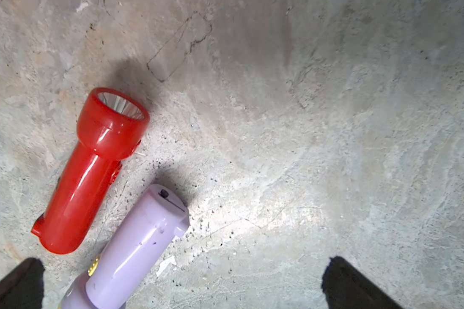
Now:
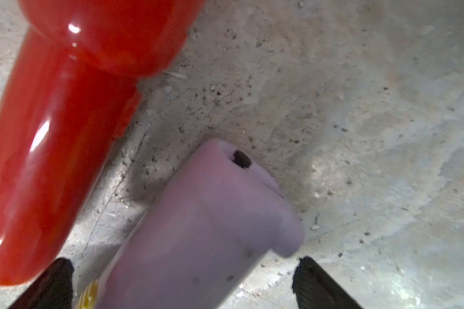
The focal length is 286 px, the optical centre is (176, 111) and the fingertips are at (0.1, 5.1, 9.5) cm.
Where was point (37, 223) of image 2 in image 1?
[76, 222]
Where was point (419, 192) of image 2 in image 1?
[252, 211]
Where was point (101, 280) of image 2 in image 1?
[99, 256]
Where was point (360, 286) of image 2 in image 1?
[233, 262]
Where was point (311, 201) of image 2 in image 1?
[204, 215]
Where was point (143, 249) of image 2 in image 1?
[121, 234]
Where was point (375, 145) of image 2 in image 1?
[229, 188]
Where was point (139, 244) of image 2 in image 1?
[117, 235]
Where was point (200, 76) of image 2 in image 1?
[151, 154]
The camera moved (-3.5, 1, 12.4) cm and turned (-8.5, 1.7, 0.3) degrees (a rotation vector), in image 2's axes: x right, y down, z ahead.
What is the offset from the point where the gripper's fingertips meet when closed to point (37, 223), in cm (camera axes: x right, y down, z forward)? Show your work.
Same point in image 1: (76, 222)
Lens distortion: small, but non-square pixels can throw off triangulation
Depth by eye ≈ 8.8 cm
Right of the camera ≈ -4.3 cm
Down from the camera ≈ 3.2 cm
Offset = (right, down, depth) - fingertips = (-4.3, 3.2, 8.8) - (0.1, 5.1, 9.5) = (-4.4, -1.9, -0.7) cm
If I closed now, would that point be between the fingertips? no
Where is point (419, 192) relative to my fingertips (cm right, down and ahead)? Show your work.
Same point in image 1: (252, 211)
Lens distortion: small
Corrected for the turn = (252, 211) rotated by (8.5, -1.7, -0.3) degrees = (241, 165)
Shift in x = 241 - 419 = -178 px
Pixels from centre = 241 - 176 = 65 px
Depth = (focal length × move right - pixels from centre × move ahead) / shift = (286 × (-3.5) - 65 × 12.4) / (-178) = (-1001 - 806) / (-178) = -1807 / (-178) = 10.2 cm
Right of the camera ≈ 8.7 cm
Down from the camera ≈ 2.7 cm
Offset = (right, down, depth) - fingertips = (8.7, 2.7, 10.2) - (0.1, 5.1, 9.5) = (8.6, -2.4, 0.7) cm
If I closed now, would that point be between the fingertips? no
